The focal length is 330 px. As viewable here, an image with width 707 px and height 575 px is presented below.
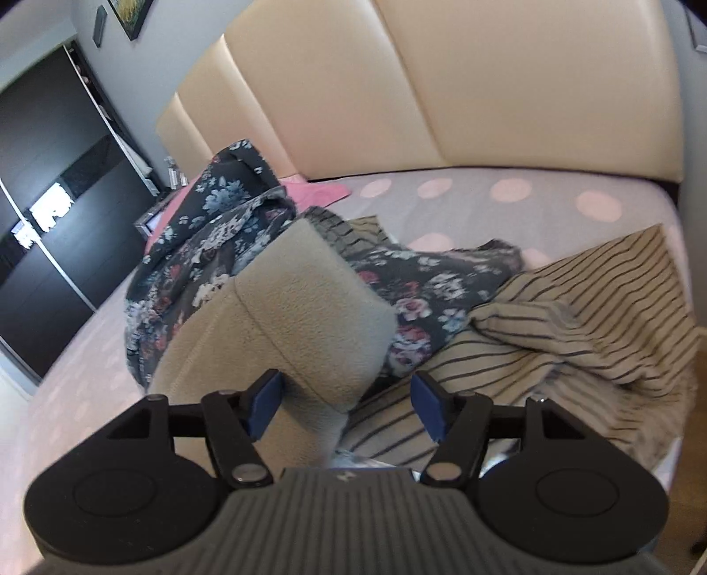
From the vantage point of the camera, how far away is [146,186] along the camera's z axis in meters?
1.927

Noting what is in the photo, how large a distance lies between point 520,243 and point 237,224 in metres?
0.329

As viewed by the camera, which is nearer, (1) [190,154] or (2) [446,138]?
(2) [446,138]

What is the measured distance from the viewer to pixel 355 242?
28.3 cm

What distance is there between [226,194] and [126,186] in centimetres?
216.0

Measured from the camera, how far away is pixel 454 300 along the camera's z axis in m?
0.227

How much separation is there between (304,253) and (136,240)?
2.321 meters

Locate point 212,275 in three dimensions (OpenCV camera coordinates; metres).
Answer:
(-0.103, -0.017, 0.240)

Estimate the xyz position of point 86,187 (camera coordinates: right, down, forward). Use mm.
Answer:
(-1755, -744, 1634)

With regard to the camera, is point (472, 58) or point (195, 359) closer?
point (195, 359)

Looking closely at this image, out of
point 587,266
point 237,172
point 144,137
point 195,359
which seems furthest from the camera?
point 144,137

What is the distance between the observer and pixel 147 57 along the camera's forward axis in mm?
1020

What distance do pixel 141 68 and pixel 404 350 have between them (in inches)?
71.35

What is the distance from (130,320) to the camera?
0.964ft

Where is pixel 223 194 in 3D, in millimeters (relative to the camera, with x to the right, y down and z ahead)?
(-126, -105, 313)

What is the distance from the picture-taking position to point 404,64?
48.2cm

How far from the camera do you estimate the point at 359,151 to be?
70.4 cm

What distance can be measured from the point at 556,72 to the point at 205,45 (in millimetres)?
1087

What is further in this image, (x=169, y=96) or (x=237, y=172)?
(x=169, y=96)

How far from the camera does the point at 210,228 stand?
11.22 inches

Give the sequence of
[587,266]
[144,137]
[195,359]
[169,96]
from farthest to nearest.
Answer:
[144,137] → [169,96] → [587,266] → [195,359]

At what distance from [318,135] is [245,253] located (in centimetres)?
60.2

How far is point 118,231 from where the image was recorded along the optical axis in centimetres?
185.3
